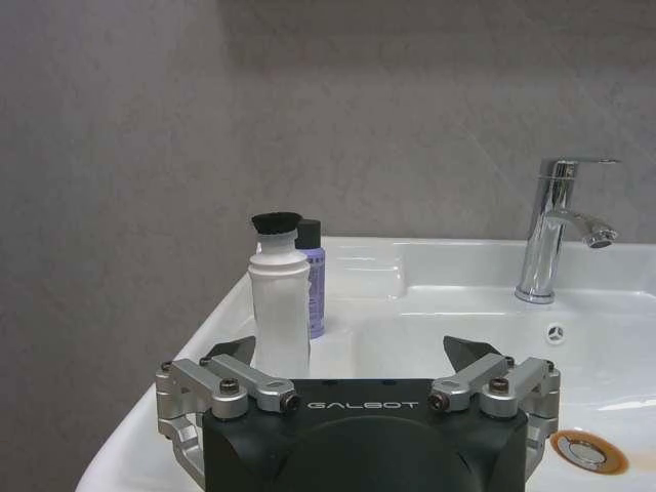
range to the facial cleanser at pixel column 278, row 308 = 25.5 cm
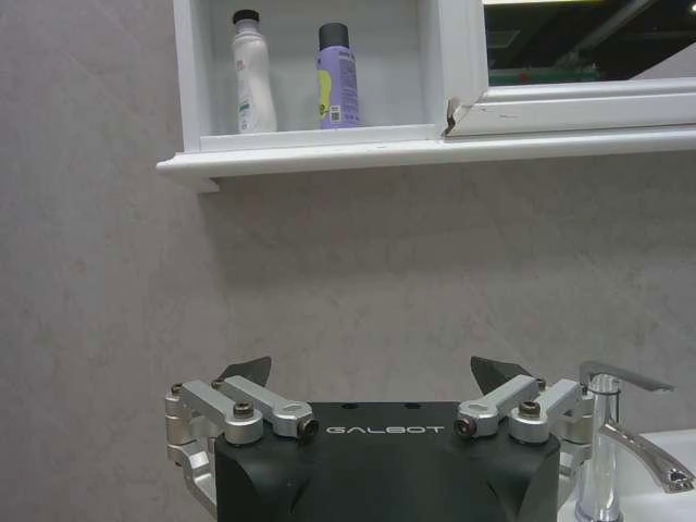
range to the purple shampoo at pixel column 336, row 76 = 46.5 cm
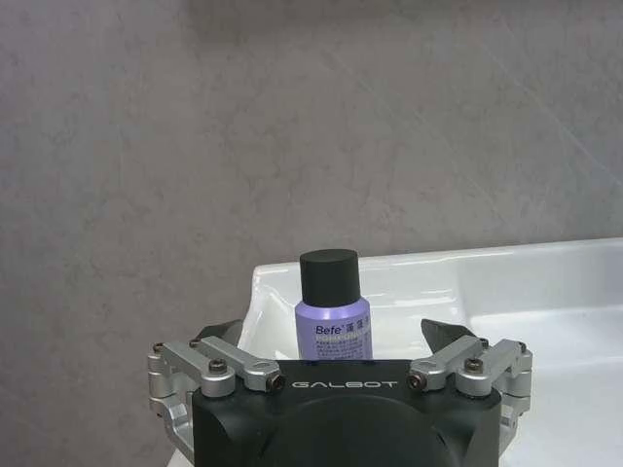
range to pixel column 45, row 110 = 42.5 cm
